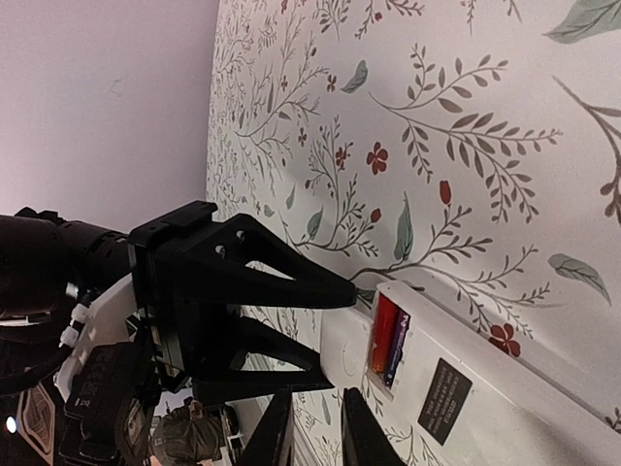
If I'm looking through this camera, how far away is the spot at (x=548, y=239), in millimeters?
86

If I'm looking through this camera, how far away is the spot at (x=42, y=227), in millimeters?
144

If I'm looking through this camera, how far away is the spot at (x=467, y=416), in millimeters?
96

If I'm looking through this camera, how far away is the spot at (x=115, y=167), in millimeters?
636

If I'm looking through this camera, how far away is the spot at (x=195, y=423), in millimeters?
2367

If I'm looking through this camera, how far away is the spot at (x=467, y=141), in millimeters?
112

